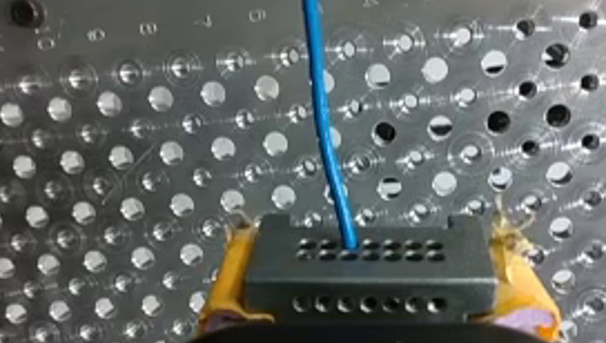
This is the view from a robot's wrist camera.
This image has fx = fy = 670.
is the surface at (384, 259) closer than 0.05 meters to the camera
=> no
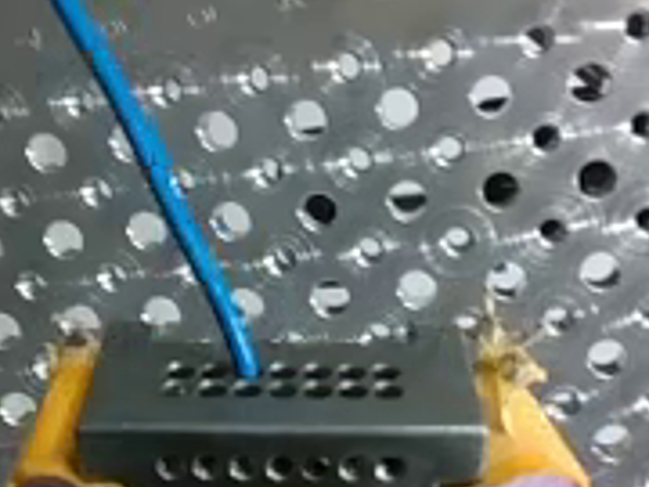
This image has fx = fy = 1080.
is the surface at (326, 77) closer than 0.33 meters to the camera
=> yes
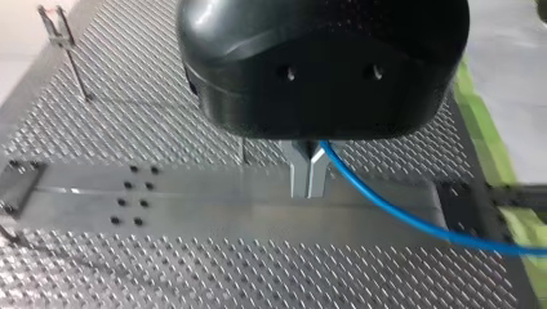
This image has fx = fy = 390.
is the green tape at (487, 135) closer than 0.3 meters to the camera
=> no
